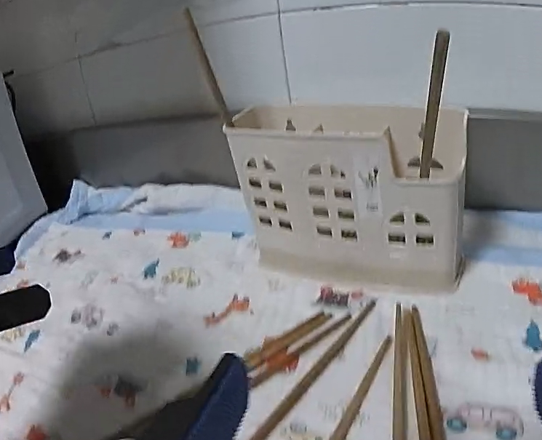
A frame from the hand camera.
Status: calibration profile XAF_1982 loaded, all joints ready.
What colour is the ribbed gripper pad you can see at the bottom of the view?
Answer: Dark blue
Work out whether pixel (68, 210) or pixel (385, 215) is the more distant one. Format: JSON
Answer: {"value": "pixel (68, 210)"}
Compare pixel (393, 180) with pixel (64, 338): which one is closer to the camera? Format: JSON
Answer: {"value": "pixel (393, 180)"}
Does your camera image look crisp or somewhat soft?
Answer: Somewhat soft
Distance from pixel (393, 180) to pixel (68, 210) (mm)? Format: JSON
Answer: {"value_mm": 532}
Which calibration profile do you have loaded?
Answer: XAF_1982
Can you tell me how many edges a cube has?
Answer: Twelve edges
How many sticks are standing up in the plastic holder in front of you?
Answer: There are two sticks standing in the holder.
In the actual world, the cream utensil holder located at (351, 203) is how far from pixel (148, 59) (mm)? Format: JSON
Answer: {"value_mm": 359}
